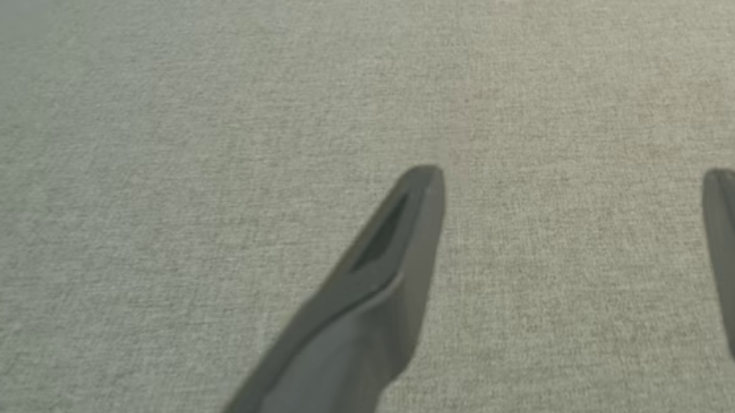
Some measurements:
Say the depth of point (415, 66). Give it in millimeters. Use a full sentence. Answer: Seen from the camera, point (415, 66) lies at a depth of 295 mm.
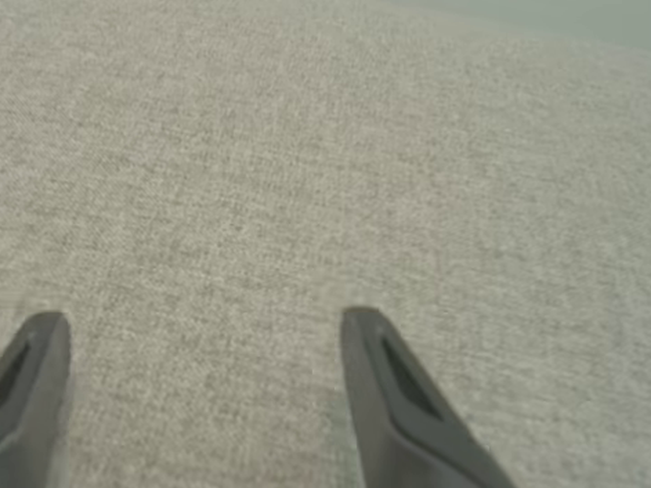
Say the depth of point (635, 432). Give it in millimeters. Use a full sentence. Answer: Seen from the camera, point (635, 432) lies at a depth of 125 mm.
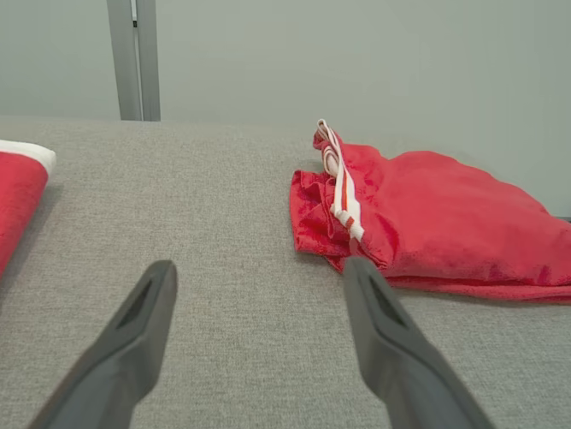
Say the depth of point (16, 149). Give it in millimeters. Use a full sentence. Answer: Seen from the camera, point (16, 149) lies at a depth of 271 mm.
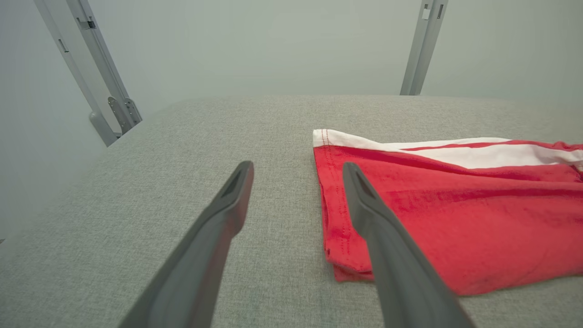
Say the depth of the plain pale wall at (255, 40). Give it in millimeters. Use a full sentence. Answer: Seen from the camera, the plain pale wall at (255, 40) lies at a depth of 656 mm.
